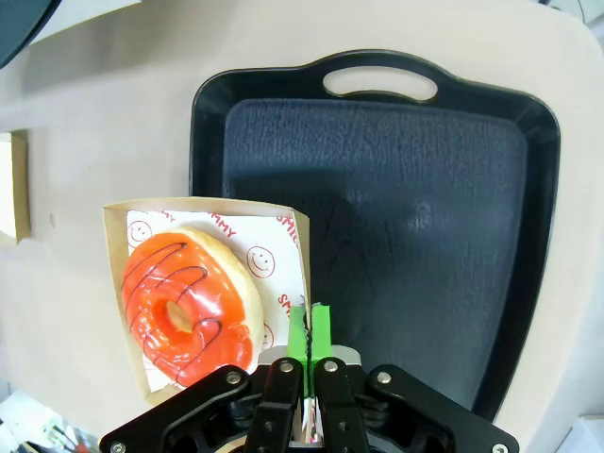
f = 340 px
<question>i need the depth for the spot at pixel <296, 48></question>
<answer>25.1 centimeters</answer>
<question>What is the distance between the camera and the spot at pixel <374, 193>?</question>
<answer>25.8 centimeters</answer>
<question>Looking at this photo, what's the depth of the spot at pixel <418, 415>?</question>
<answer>8.0 centimeters</answer>
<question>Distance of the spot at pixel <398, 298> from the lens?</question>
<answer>27.0 centimeters</answer>
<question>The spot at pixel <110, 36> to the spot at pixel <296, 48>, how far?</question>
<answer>20.8 centimeters</answer>
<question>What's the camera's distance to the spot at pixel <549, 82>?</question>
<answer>21.4 centimeters</answer>
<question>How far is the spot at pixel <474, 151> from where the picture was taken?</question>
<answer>23.6 centimeters</answer>
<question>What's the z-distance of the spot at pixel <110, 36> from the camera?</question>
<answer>27.8 centimeters</answer>
